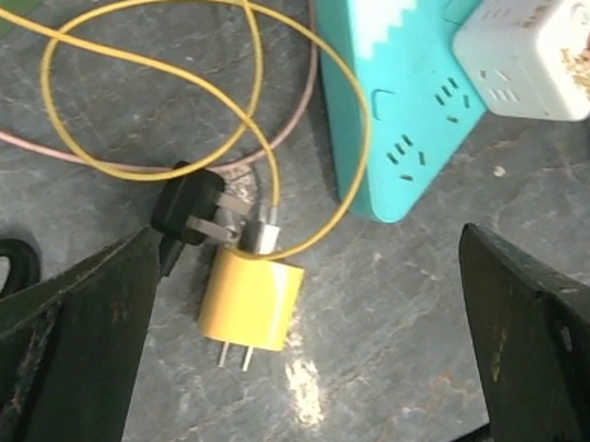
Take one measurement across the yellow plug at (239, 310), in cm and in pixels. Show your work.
Real size ≈ 4.1 cm
Endpoints: (205, 301), (288, 324)
Size in the image = √((288 - 205)² + (324 - 301)²) = 86 px
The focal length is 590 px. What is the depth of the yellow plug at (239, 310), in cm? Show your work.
Depth = focal length × real size / size in the image = 590 × 4.1 / 86 = 28.1 cm
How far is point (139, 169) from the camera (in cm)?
28.4
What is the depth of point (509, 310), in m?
0.11
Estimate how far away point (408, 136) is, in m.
0.30
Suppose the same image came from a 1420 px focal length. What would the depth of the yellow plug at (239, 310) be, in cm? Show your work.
Depth = focal length × real size / size in the image = 1420 × 4.1 / 86 = 67.7 cm
